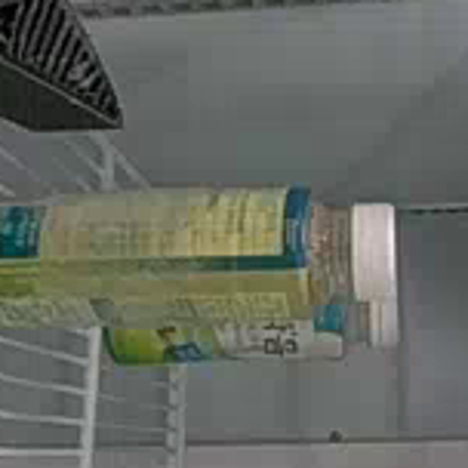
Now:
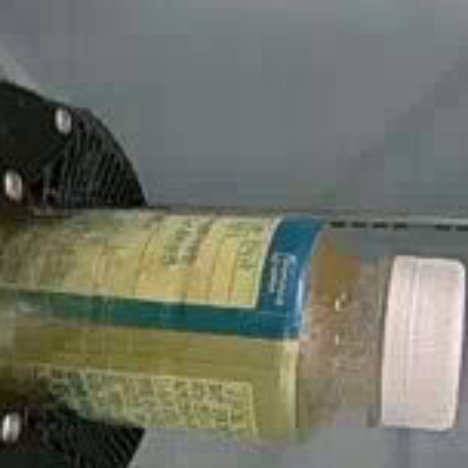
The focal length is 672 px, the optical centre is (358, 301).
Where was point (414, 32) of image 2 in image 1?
[379, 87]
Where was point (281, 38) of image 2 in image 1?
[286, 97]
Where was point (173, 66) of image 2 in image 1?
[209, 118]
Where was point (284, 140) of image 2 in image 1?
[291, 159]
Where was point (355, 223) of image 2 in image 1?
hidden
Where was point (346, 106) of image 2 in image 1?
[335, 134]
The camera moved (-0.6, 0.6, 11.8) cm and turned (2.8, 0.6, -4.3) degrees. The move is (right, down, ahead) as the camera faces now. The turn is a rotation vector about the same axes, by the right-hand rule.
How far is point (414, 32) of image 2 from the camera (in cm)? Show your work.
In image 1: (379, 87)
Lens distortion: small
Without the rotation = (379, 87) rotated by (-2.8, -0.6, 4.3) degrees = (386, 125)
Parallax in y = 125 - 32 = 93 px
Pixels from centre = 125 - 301 = -176 px
Depth = (focal length · move down - pixels from centre · move ahead) / parallax = (672 · 0.6 - (-176) · 11.8) / 93 = (403.2 - (-2076.8)) / 93 = 2480 / 93 = 26.7 cm
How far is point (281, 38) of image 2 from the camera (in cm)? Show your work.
In image 1: (286, 97)
Lens distortion: small
Without the rotation = (286, 97) rotated by (-2.8, -0.6, 4.3) degrees = (294, 127)
Parallax in y = 127 - 38 = 89 px
Pixels from centre = 127 - 301 = -174 px
Depth = (focal length · move down - pixels from centre · move ahead) / parallax = (672 · 0.6 - (-174) · 11.8) / 89 = (403.2 - (-2053.2)) / 89 = 2456.4 / 89 = 27.6 cm
